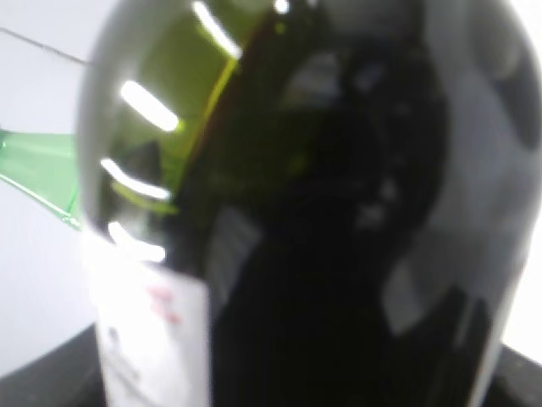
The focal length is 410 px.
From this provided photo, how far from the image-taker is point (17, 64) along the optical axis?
35.7 cm

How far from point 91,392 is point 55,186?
0.195 metres

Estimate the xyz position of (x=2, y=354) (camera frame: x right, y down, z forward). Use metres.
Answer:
(-0.315, 0.191, 0.487)

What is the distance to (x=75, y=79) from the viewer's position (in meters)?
0.372

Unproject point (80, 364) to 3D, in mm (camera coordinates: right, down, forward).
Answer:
(-33, 30, 73)

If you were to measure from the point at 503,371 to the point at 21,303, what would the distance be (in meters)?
0.511

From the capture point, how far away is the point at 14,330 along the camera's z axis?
47.5cm

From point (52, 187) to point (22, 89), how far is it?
7.37 inches

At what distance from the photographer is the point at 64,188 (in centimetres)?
23.4

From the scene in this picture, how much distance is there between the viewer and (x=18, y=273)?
0.445 meters

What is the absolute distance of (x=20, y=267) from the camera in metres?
0.442

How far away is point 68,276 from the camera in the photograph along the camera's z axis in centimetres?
45.7

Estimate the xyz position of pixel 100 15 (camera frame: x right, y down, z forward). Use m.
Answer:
(-0.146, -0.147, 0.353)

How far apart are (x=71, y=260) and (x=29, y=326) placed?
0.104 m

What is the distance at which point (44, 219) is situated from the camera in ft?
1.391

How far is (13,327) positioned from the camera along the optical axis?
474 millimetres
